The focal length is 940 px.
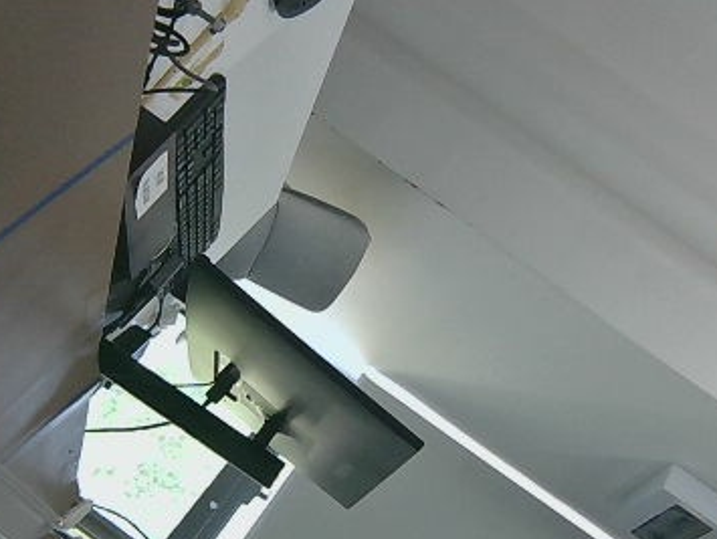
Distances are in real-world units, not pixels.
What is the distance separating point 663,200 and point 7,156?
2.114m

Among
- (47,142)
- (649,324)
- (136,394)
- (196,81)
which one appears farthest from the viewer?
(649,324)

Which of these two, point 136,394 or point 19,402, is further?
point 136,394

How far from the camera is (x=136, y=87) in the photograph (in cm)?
71.7

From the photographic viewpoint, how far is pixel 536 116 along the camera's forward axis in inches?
98.41

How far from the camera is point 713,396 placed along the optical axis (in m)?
2.292

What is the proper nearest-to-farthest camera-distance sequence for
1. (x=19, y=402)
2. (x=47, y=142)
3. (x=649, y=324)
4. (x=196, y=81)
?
(x=47, y=142) < (x=19, y=402) < (x=196, y=81) < (x=649, y=324)

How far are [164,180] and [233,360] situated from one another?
24.7 centimetres

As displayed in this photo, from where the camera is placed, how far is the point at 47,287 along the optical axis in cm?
77.9

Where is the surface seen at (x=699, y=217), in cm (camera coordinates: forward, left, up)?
(242.4, -87.7, 13.4)

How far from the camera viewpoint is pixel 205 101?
1.114m

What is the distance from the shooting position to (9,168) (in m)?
0.615

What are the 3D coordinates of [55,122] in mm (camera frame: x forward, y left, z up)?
(635, 202, 98)

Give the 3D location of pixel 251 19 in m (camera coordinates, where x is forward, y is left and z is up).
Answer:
(1.136, 0.127, 0.297)

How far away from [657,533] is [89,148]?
2438 millimetres

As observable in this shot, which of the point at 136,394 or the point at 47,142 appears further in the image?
the point at 136,394

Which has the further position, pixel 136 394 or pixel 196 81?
pixel 136 394

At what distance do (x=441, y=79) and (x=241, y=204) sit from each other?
1.127 metres

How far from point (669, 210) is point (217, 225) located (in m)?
1.437

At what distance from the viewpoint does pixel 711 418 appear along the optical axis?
2.381 m

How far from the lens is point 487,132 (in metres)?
2.516

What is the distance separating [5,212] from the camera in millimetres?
644

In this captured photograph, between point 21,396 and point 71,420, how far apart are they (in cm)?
19.9
